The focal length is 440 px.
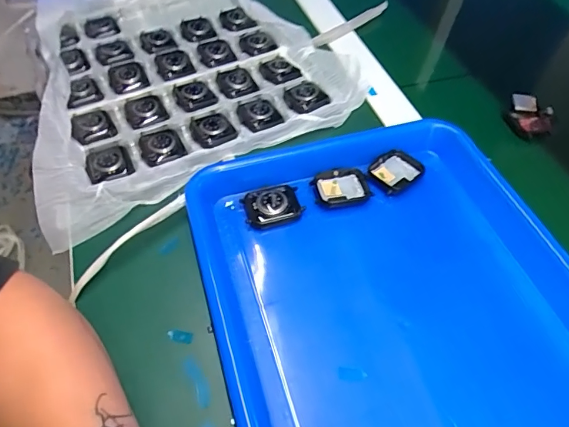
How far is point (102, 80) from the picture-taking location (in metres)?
0.462

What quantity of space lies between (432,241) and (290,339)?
13.8 cm

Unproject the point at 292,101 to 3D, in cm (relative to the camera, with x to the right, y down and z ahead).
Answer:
(0.8, -11.1, 43.7)

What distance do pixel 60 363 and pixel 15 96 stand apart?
1.520 meters

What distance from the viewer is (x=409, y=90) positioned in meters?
1.075

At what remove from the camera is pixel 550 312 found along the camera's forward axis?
0.320 meters

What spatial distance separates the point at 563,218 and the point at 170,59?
164.0cm

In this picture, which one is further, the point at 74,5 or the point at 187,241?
the point at 74,5

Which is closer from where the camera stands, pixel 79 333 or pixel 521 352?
pixel 79 333

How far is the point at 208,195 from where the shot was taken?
1.185ft

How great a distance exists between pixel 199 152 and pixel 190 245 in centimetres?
8.7

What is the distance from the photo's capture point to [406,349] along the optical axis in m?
0.299

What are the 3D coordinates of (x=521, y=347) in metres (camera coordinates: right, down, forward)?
(0.163, 0.092, 0.306)

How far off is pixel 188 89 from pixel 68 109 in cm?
11.7

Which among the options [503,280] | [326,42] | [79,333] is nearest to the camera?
[79,333]

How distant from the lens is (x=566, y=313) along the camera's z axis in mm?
320

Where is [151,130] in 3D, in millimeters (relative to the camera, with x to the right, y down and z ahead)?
(-127, -79, 415)

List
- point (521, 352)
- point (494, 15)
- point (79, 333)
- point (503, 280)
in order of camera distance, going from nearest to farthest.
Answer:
point (79, 333)
point (521, 352)
point (503, 280)
point (494, 15)

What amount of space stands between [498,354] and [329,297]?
119mm

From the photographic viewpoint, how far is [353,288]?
1.074 ft

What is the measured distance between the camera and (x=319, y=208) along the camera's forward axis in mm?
365

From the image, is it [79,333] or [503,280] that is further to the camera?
[503,280]

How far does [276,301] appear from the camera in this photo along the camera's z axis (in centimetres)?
32.1
